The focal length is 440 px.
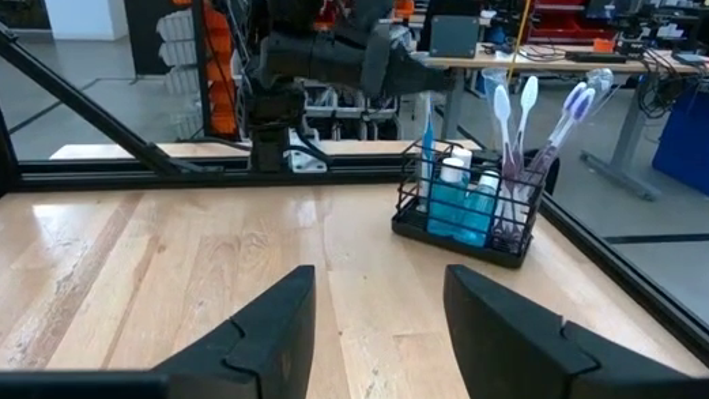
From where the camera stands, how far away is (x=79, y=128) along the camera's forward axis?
3073mm

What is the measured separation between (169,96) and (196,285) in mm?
3706

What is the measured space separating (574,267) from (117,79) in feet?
14.373

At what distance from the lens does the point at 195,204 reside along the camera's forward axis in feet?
1.899

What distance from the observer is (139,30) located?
3754 mm

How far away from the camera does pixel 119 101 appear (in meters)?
3.523

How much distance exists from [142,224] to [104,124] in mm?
150

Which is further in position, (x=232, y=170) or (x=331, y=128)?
(x=331, y=128)

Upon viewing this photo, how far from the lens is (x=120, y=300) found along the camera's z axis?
0.404m

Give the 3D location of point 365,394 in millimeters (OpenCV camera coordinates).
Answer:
(8, 147, 328)

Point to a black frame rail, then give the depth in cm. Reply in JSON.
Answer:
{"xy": [63, 82], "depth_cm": 54.0}

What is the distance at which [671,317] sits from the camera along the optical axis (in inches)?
16.00

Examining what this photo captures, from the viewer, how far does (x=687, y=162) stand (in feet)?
9.617

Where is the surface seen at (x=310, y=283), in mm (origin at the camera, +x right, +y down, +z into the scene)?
(-9, 18, 93)

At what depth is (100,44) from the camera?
503.2 cm

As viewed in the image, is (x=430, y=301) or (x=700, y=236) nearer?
(x=430, y=301)

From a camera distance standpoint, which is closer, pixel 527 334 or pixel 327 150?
pixel 527 334

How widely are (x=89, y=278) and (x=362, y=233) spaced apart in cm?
30.2
